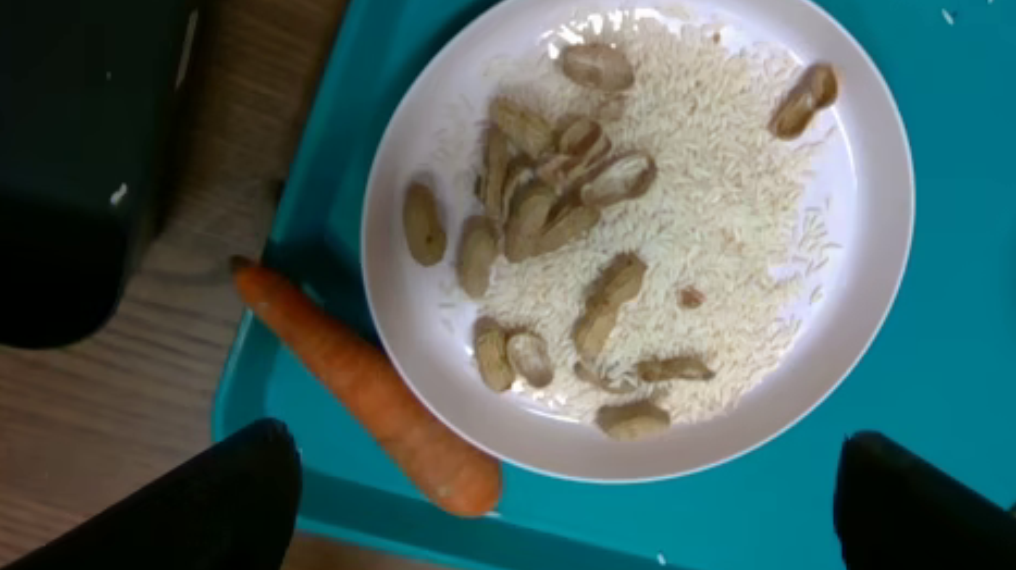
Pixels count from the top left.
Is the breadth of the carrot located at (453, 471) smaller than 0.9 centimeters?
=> Nope
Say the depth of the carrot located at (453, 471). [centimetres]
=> 24.5 centimeters
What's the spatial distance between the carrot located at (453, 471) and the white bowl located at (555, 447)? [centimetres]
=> 3.9 centimeters
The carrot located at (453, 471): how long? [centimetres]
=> 12.4 centimeters
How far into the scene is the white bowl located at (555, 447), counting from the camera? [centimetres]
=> 26.2 centimeters
